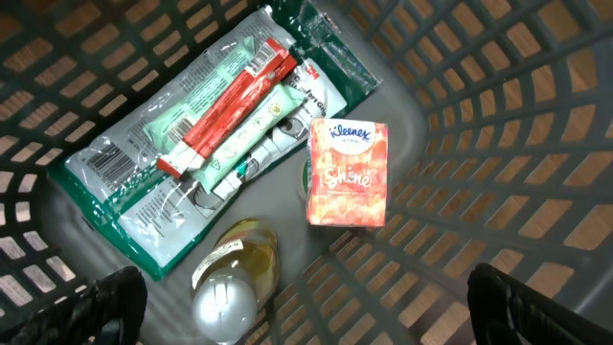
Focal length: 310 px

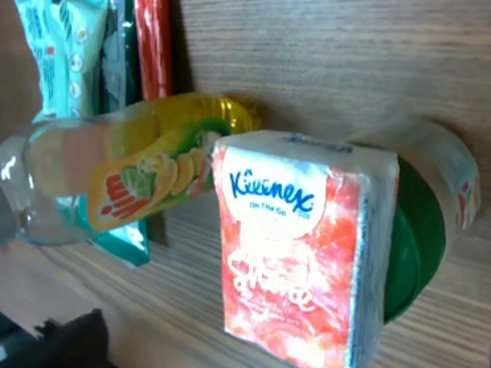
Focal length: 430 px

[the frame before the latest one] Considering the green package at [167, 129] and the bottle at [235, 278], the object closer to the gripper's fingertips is the bottle.
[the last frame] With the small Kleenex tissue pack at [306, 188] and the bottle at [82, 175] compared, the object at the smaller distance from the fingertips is the small Kleenex tissue pack.
